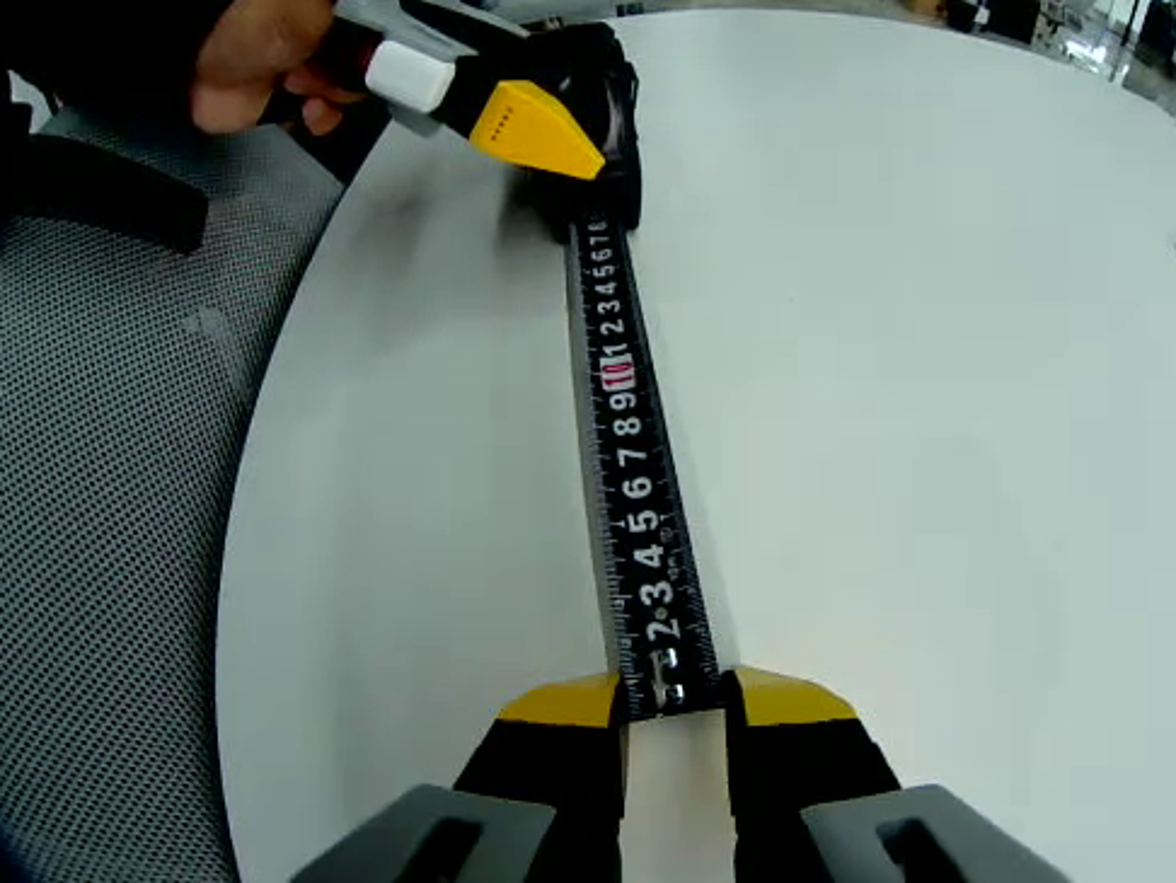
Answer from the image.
The tape measure is roughly 0.9 inches across.
